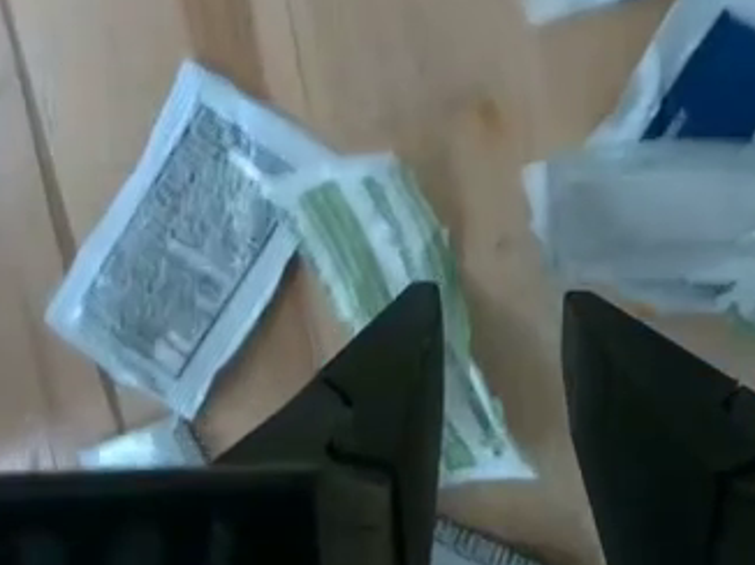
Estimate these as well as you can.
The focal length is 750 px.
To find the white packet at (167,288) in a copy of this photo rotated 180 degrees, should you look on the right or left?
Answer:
right
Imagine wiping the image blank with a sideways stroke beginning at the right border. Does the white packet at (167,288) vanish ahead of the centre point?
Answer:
no
